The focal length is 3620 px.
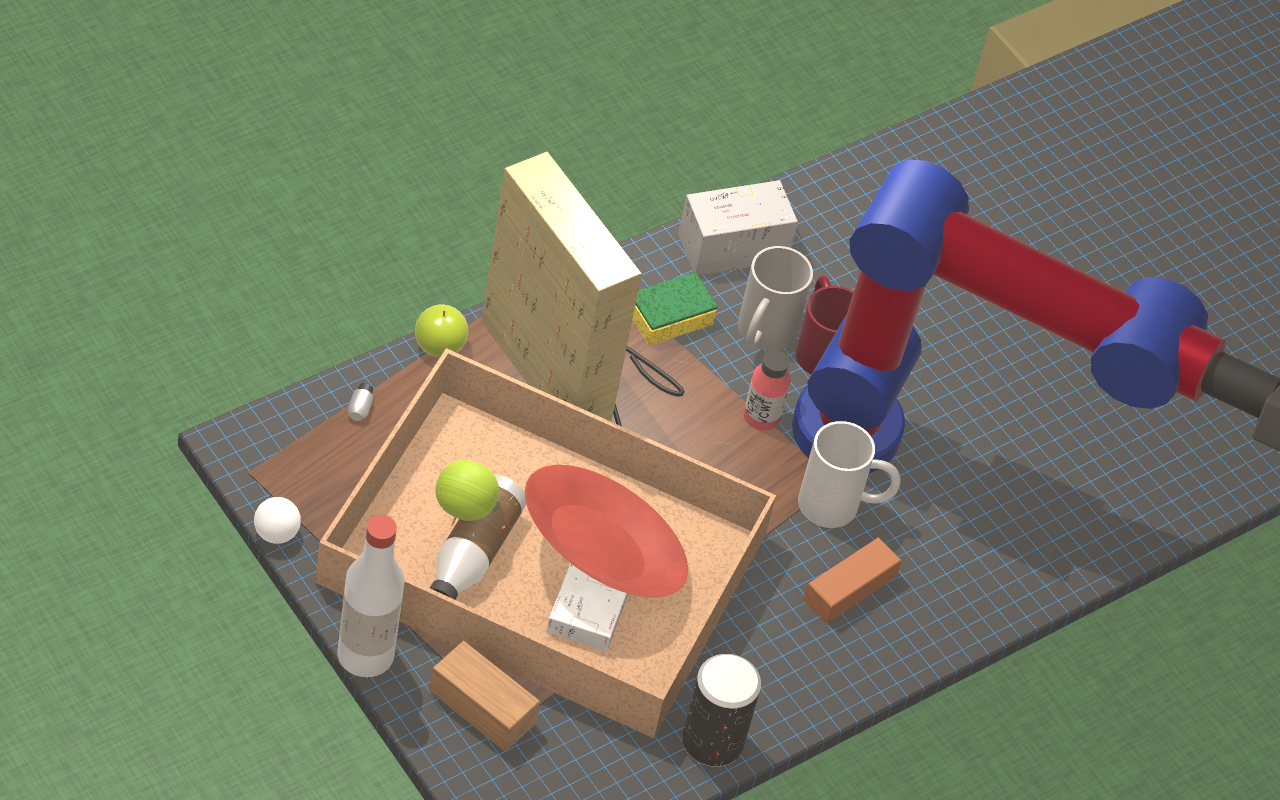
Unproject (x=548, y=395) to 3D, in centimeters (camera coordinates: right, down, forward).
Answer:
(-10.0, -0.5, 395.8)

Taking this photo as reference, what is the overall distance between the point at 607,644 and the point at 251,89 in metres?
1.90

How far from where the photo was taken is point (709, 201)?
4166 mm

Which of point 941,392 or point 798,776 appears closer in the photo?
point 941,392

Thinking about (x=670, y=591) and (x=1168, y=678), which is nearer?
(x=670, y=591)

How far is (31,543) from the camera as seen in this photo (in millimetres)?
4952

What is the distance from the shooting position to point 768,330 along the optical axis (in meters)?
4.11

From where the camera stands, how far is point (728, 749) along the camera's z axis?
12.330 ft

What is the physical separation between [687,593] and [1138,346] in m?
0.56

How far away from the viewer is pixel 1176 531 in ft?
13.30

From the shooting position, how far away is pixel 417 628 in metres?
3.84

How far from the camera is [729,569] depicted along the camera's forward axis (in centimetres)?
393.7

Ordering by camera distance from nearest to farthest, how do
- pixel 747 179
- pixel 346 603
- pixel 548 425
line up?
1. pixel 346 603
2. pixel 548 425
3. pixel 747 179

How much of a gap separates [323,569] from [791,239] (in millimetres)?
721

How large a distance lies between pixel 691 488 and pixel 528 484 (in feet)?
0.66

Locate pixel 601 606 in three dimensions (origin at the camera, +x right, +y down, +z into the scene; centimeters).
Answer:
(-4.1, 22.0, 385.2)

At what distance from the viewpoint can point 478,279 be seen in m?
5.34

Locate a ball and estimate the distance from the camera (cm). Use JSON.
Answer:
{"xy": [277, 520], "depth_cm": 384.9}

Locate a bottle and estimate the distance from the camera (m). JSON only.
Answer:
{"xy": [477, 541], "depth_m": 3.851}
